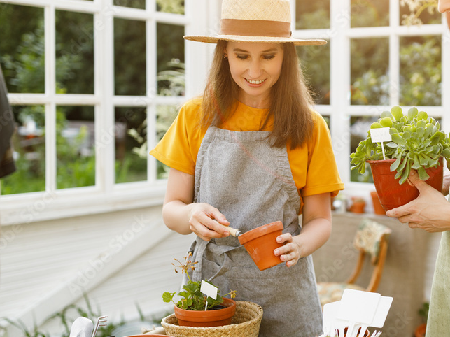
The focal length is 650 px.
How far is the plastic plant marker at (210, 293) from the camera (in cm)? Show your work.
Edges: (201, 280), (207, 308)
Physical span across the line of sight ≈ 6.9 cm
Span in pixels = √((207 − 201)² + (308 − 280)²) = 29 px
Depth = focal length × physical span / span in pixels = 650 × 6.9 / 29 = 154.7 cm
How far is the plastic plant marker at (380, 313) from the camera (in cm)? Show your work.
Edges: (387, 296), (376, 327)
Physical span across the line of sight ≈ 7.3 cm
Span in pixels = √((387 − 376)² + (327 − 296)²) = 33 px
Depth = focal length × physical span / span in pixels = 650 × 7.3 / 33 = 143.8 cm
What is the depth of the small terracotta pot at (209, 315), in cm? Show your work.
Edges: (175, 315), (235, 305)
Physical span across the line of sight ≈ 15.3 cm
Span in pixels = √((235 − 175)² + (315 − 305)²) = 61 px
Depth = focal length × physical span / span in pixels = 650 × 15.3 / 61 = 163.0 cm
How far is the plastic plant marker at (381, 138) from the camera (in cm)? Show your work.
Edges: (379, 127), (384, 159)
Physical span across the line of sight ≈ 7.8 cm
Span in pixels = √((384 − 379)² + (159 − 127)²) = 32 px
Depth = focal length × physical span / span in pixels = 650 × 7.8 / 32 = 158.4 cm
